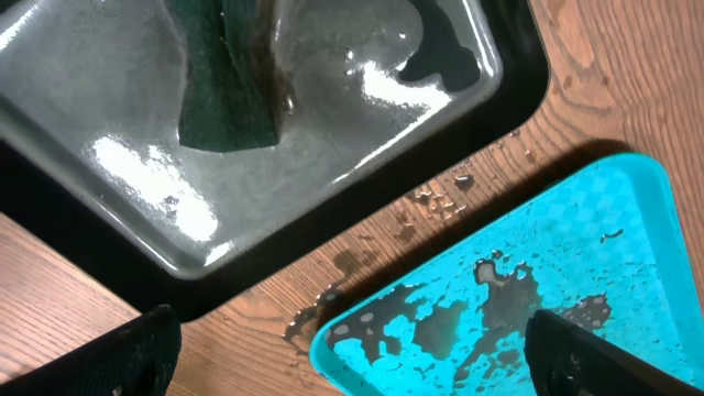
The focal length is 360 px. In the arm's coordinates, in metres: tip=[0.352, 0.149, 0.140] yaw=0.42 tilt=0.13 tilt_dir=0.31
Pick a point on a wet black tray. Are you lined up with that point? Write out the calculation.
Wet black tray: at (292, 154)
Where the gripper would land: (322, 150)
Offset right in the image ≈ -0.018 m
Offset up in the image ≈ -0.003 m
Image right, in the arm's axes = (cos(yaw), sin(yaw)) = (cos(0.42), sin(0.42)) = (0.913, 0.408)
Image up, in the arm's axes = (-sin(yaw), cos(yaw)) = (-0.408, 0.913)
Move = offset right × image right + offset up × image up = -0.018 × (0.913, 0.408) + (-0.003) × (-0.408, 0.913) = (-0.015, -0.010) m
New position = tip + move = (0.352, 0.149) + (-0.015, -0.010) = (0.337, 0.139) m
Length of the move = √((-0.015)² + (-0.010)²) = 0.018 m
Lined up (within 0.02 m)? 0.018 < 0.02, so yes
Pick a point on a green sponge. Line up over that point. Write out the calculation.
Green sponge: at (226, 94)
Where the gripper would land: (322, 150)
Offset right in the image ≈ -0.046 m
Offset up in the image ≈ 0.040 m
Image right, in the arm's axes = (cos(yaw), sin(yaw)) = (cos(0.42), sin(0.42)) = (0.913, 0.408)
Image up, in the arm's axes = (-sin(yaw), cos(yaw)) = (-0.408, 0.913)
Move = offset right × image right + offset up × image up = -0.046 × (0.913, 0.408) + 0.040 × (-0.408, 0.913) = (-0.058, 0.018) m
New position = tip + move = (0.352, 0.149) + (-0.058, 0.018) = (0.294, 0.167) m
Length of the move = √((-0.058)² + 0.018²) = 0.061 m
Lined up already (within 0.02 m)? 0.061 ≥ 0.02, so no
